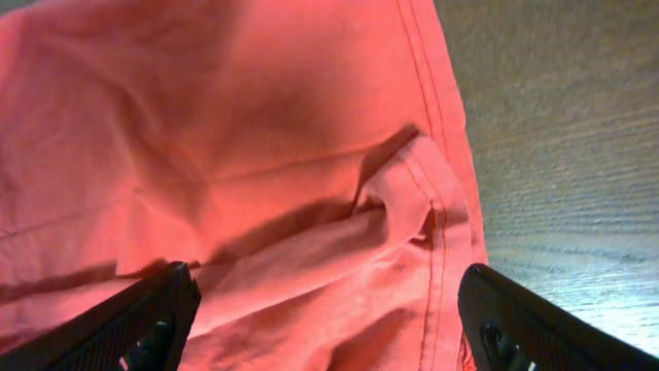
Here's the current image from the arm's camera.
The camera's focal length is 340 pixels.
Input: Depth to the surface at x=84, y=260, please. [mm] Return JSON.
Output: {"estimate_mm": 249}
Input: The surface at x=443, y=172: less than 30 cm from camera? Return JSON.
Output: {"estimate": true}
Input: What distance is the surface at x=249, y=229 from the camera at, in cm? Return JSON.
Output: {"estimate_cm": 21.5}
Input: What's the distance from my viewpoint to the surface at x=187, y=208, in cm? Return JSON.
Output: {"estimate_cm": 22.4}
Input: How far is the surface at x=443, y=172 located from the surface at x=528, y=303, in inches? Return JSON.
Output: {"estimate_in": 4.6}
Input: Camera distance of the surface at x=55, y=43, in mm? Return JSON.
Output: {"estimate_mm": 245}
